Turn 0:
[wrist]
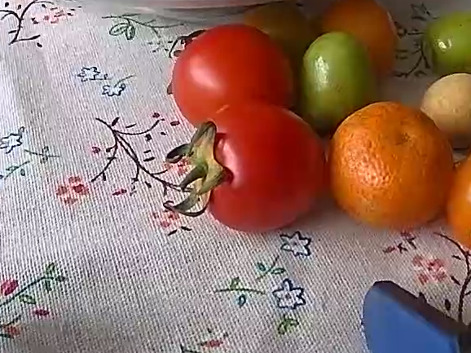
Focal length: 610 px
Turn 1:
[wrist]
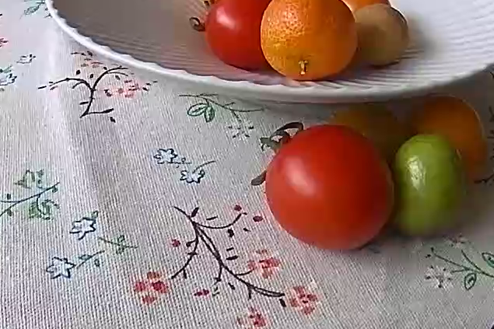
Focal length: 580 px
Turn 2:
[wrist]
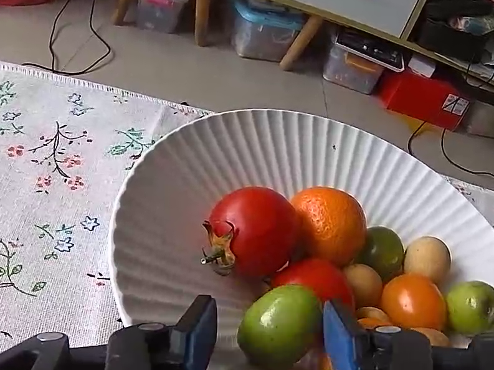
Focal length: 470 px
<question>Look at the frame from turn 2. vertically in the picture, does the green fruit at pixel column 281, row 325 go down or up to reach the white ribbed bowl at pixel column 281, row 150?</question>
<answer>Up.</answer>
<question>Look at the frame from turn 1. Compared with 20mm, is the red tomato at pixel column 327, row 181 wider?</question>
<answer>Yes.</answer>
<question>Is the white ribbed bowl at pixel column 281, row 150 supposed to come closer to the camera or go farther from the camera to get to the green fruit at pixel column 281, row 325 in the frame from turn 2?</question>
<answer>Closer.</answer>
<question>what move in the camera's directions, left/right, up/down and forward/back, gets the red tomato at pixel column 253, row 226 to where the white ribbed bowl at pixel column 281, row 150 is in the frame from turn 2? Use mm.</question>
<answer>Right: 13mm; up: 37mm; forward: 66mm.</answer>
